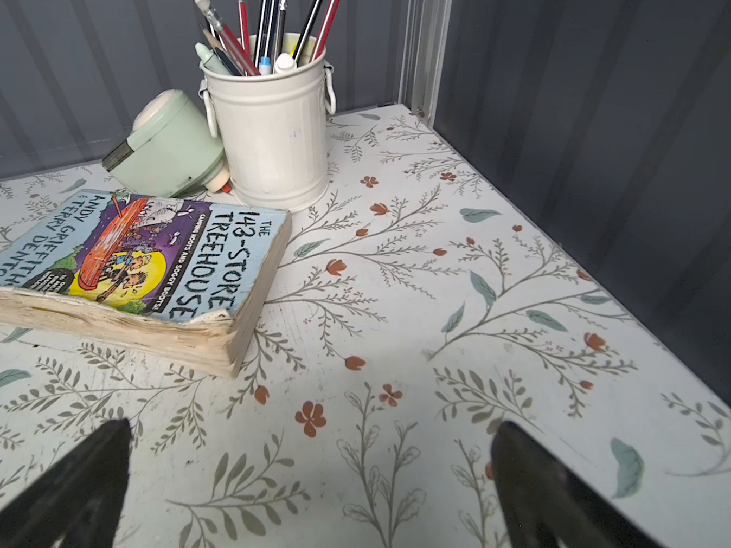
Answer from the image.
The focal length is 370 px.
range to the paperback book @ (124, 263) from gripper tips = 20.6 centimeters
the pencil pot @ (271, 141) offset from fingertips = left 3.4 centimeters; up 2.1 centimeters; forward 22.2 centimeters
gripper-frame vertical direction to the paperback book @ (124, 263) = down
